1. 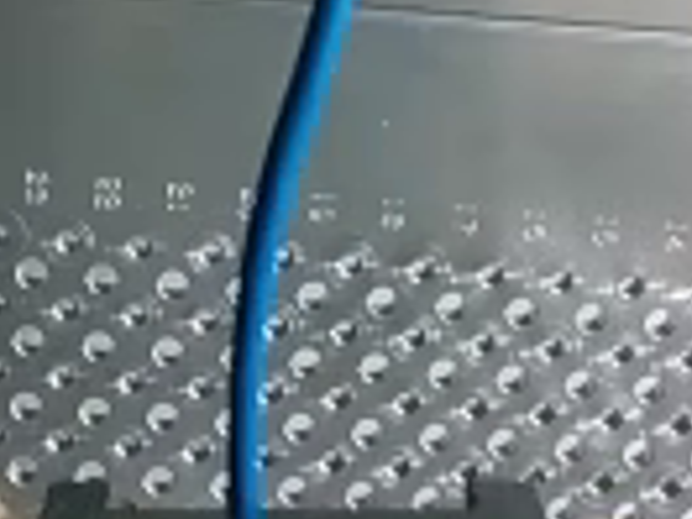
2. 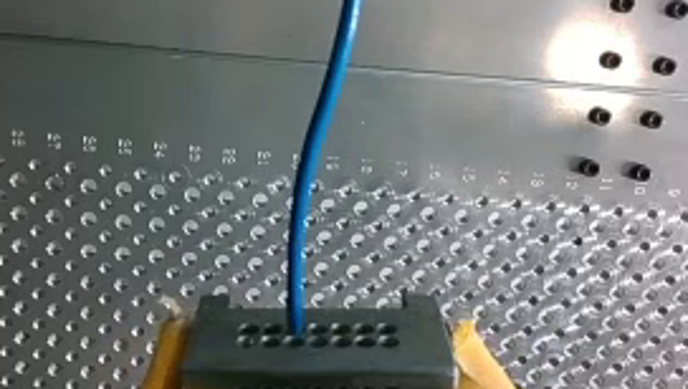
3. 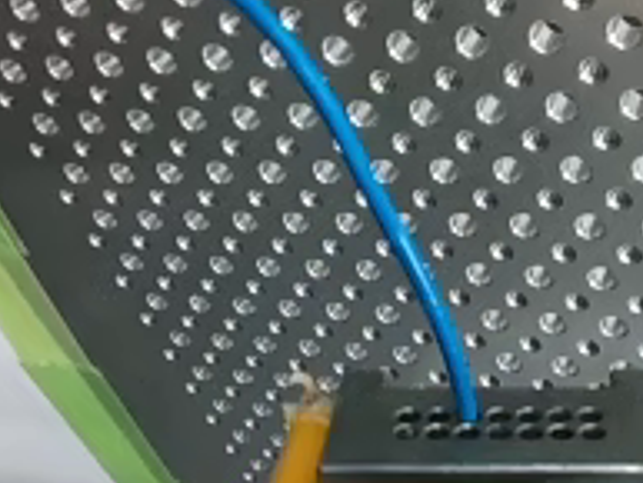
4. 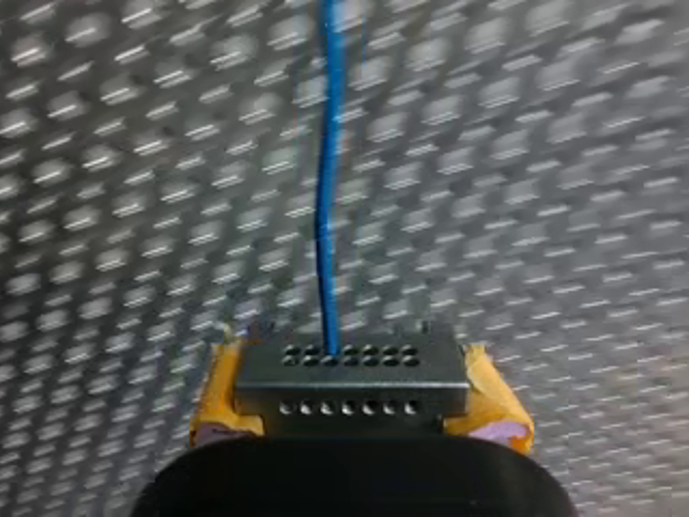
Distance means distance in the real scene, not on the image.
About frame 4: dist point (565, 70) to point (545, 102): 0.5 inches
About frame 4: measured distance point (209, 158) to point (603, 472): 10.1 inches
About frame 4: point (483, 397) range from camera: 5.0 inches
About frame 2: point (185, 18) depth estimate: 16.4 inches
